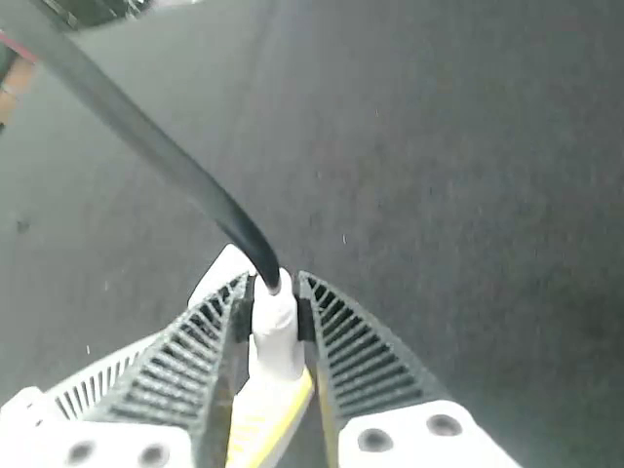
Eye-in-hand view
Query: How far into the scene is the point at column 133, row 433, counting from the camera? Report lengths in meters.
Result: 0.074 meters
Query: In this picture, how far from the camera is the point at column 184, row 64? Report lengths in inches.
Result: 17.7 inches
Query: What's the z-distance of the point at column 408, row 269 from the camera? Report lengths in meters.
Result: 0.245 meters
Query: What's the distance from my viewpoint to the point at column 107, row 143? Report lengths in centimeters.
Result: 45.9 centimeters
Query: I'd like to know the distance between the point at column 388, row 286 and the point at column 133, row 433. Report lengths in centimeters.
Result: 18.7 centimeters
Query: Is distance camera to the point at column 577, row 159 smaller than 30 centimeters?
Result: yes
